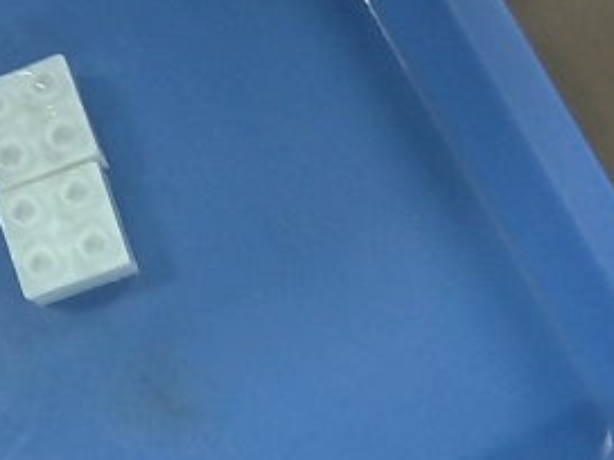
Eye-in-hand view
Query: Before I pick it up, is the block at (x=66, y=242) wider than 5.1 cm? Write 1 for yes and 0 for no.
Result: 0
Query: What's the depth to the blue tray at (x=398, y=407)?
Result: 31 cm
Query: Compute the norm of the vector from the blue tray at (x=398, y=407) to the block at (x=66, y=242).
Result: 11 cm
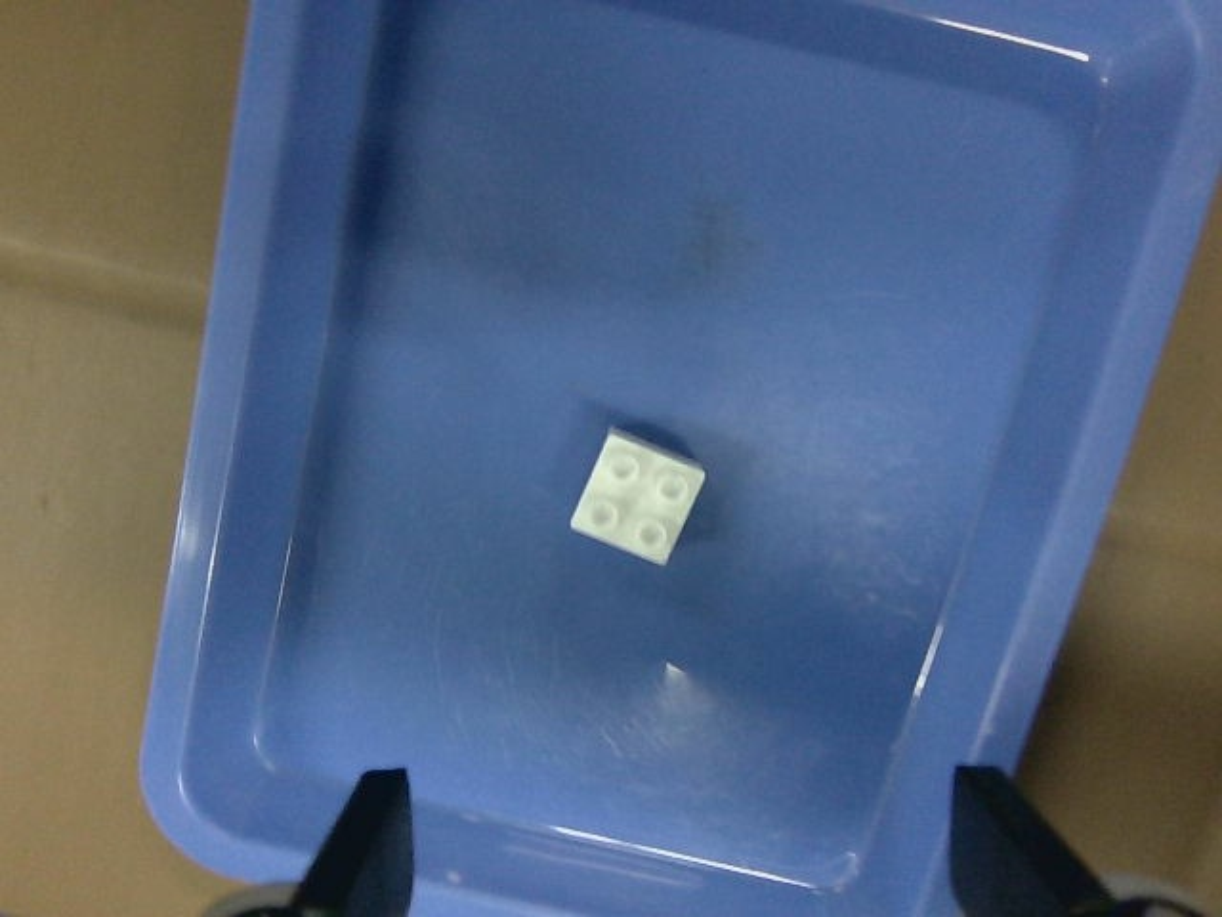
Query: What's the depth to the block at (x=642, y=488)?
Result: 27 cm
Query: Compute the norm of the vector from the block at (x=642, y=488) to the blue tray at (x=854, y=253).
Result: 10 cm
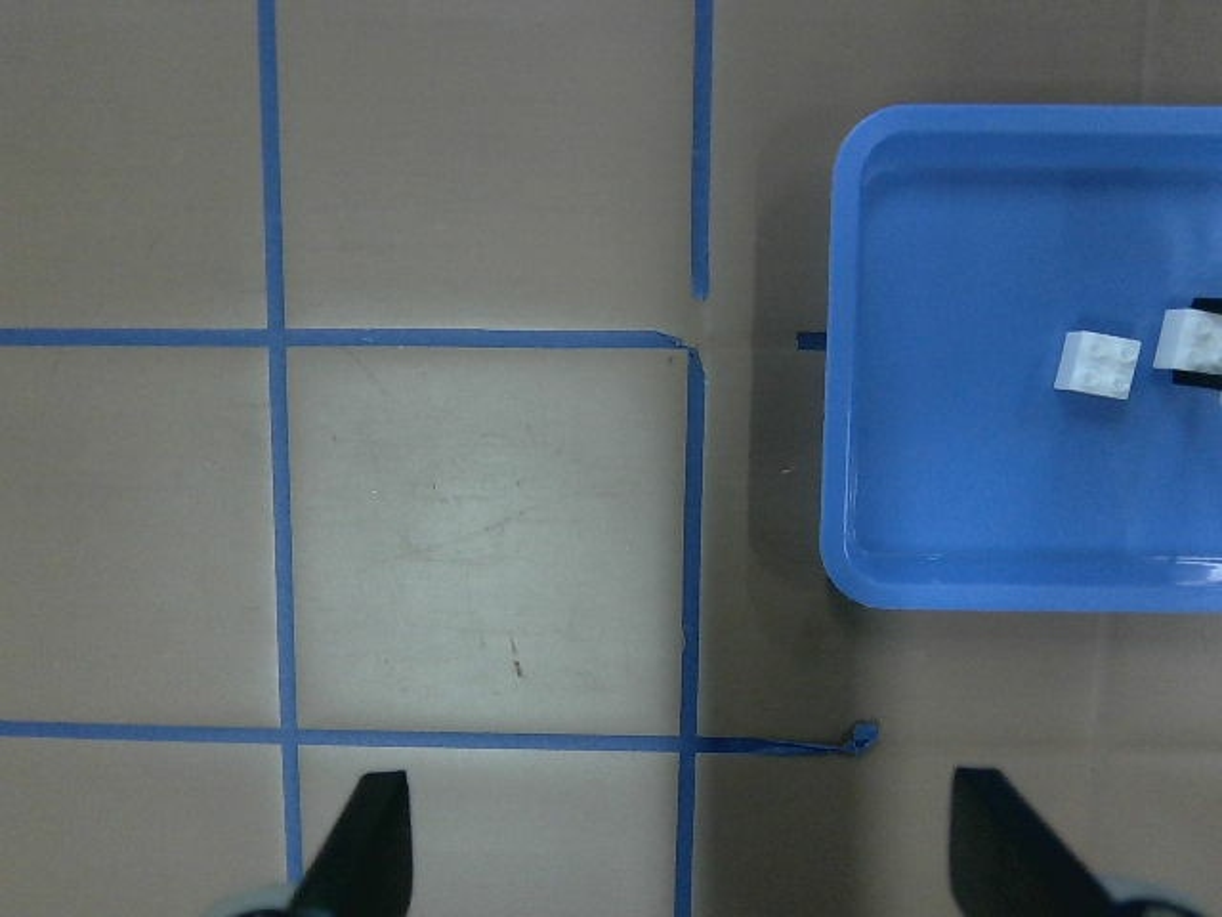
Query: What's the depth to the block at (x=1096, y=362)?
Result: 48 cm
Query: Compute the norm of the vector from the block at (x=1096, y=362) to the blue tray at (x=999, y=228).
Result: 9 cm
